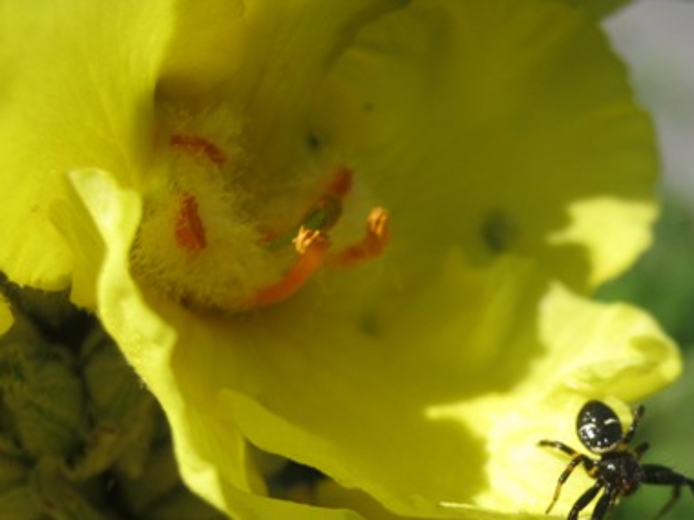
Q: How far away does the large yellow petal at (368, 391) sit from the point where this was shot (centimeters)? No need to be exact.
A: Looks like 12cm.
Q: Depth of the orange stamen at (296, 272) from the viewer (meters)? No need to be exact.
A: Its depth is about 0.12m.
